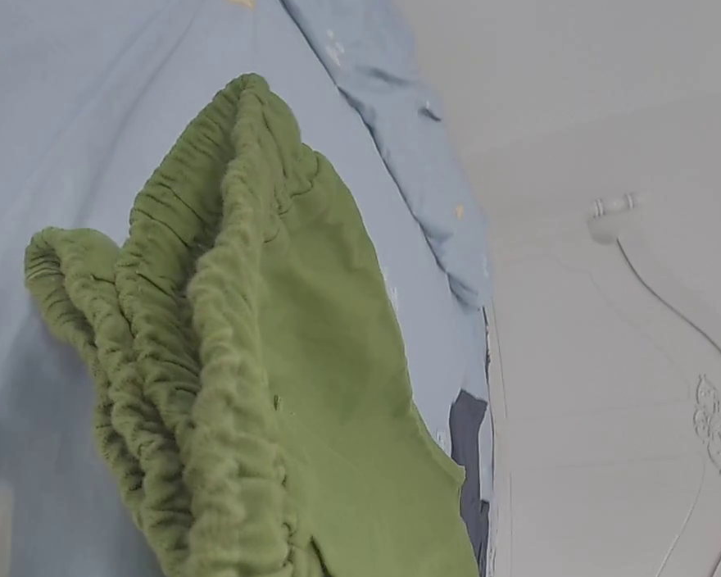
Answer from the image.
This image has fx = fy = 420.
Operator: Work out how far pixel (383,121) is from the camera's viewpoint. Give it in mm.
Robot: 563
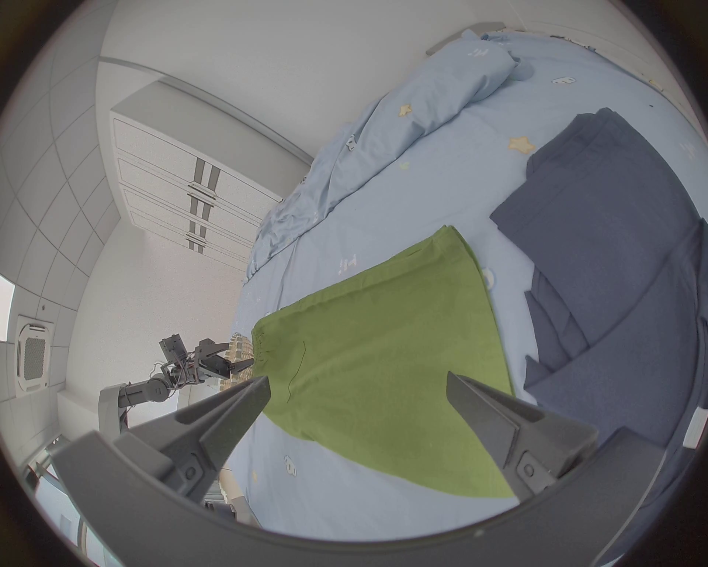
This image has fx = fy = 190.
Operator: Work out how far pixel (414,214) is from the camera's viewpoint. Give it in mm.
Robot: 275
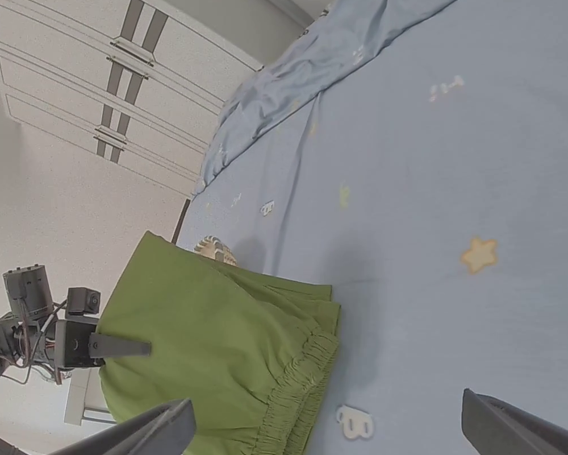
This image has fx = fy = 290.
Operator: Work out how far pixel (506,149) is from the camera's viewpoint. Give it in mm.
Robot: 232
